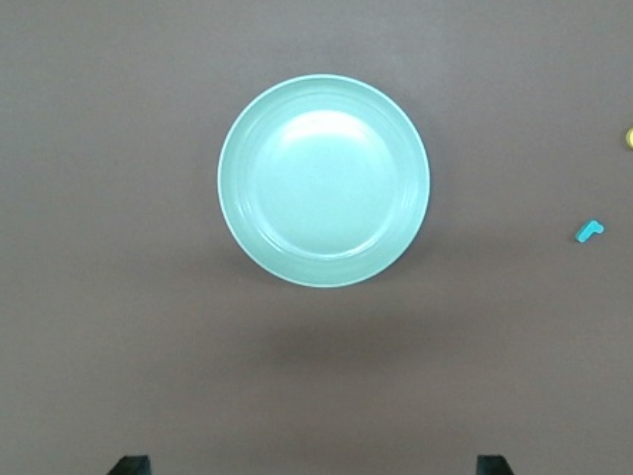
Less than 0.3 m from the camera: is that where point (161, 108) is?
Answer:
no
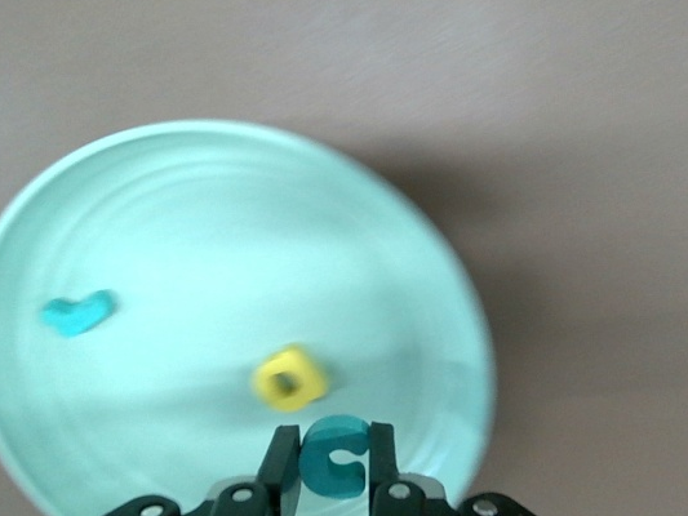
Less than 0.24 m from the camera: is that where point (329, 194) is?
Answer:
yes
